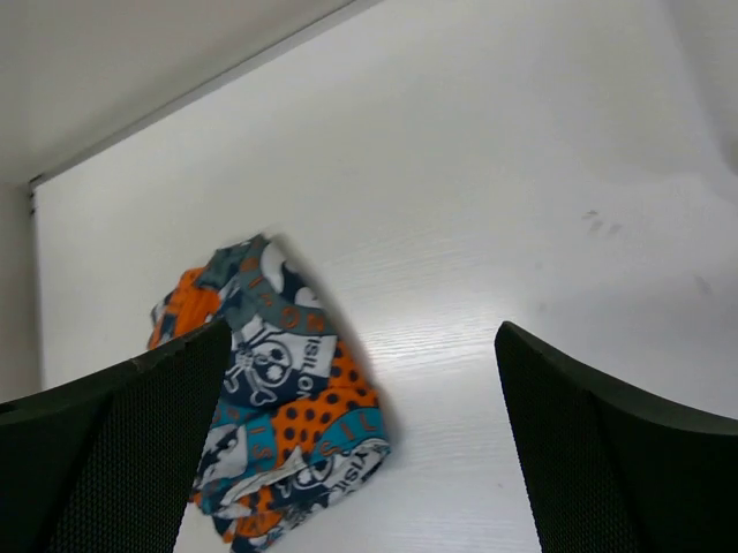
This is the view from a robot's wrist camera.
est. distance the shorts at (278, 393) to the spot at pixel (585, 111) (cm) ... 38
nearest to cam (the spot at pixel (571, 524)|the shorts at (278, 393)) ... spot at pixel (571, 524)
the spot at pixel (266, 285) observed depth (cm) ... 46
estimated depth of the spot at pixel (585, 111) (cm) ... 39
